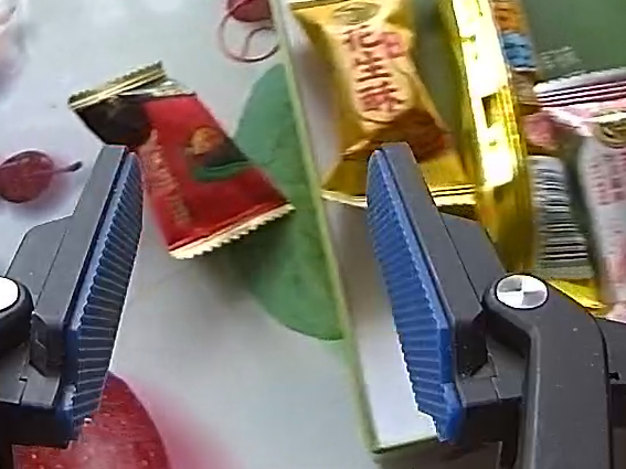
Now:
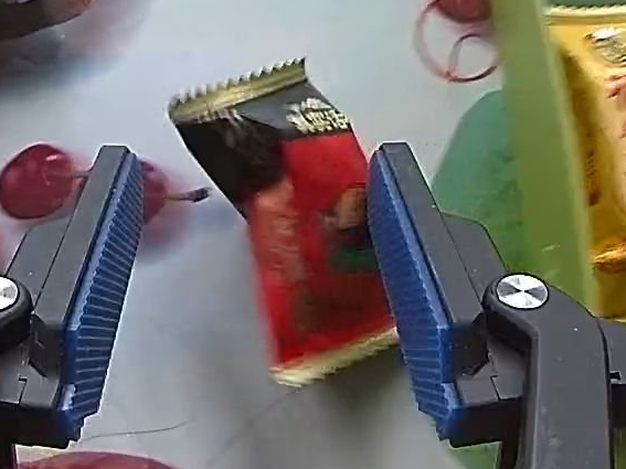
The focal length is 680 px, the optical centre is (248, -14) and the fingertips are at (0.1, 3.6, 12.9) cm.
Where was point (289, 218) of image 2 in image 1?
[159, 152]
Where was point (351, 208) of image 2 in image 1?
[201, 140]
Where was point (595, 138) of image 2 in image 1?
[334, 74]
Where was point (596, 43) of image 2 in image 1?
[338, 13]
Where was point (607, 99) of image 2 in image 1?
[341, 47]
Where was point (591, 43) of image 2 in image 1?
[334, 14]
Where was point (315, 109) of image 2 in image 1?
[169, 87]
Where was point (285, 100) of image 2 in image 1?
[149, 87]
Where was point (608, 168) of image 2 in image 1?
[345, 92]
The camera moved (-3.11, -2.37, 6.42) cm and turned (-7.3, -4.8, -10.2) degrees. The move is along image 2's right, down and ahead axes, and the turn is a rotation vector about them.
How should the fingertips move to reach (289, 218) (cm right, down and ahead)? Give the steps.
Same point in image 1: (159, 152)
Lens distortion: small
With the camera's turn undone = (159, 152) rotated by (7.3, 4.8, 10.2) degrees = (198, 49)
Shift in y = 49 - 218 = -169 px
Pixels from centre = 49 - (-14) = 63 px
Depth = (focal length * move down - pixels from centre * move ahead) / shift = (680 * (-2.37) - 63 * 6.42) / (-169) = (-1611.6 - 404.46) / (-169) = -2016.06 / (-169) = 11.9 cm
Right of the camera ~ 0.8 cm
Down from the camera ~ 4.2 cm
From the fingertips = (right, down, depth) - fingertips = (0.8, 4.2, 11.9) - (0.1, 3.6, 12.9) = (0.7, 0.6, -1.0) cm
Between the fingers? yes
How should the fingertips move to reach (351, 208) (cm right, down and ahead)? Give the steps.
Same point in image 1: (201, 140)
Lens distortion: small
With the camera's turn undone = (201, 140) rotated by (7.3, 4.8, 10.2) degrees = (240, 46)
Shift in y = 46 - 208 = -162 px
Pixels from centre = 46 - (-14) = 60 px
Depth = (focal length * move down - pixels from centre * move ahead) / shift = (680 * (-2.37) - 60 * 6.42) / (-162) = (-1611.6 - 385.2) / (-162) = -1996.8 / (-162) = 12.3 cm
Right of the camera ~ 2.0 cm
Down from the camera ~ 4.2 cm
From the fingertips = (right, down, depth) - fingertips = (2.0, 4.2, 12.3) - (0.1, 3.6, 12.9) = (1.9, 0.6, -0.6) cm
Between the fingers? yes
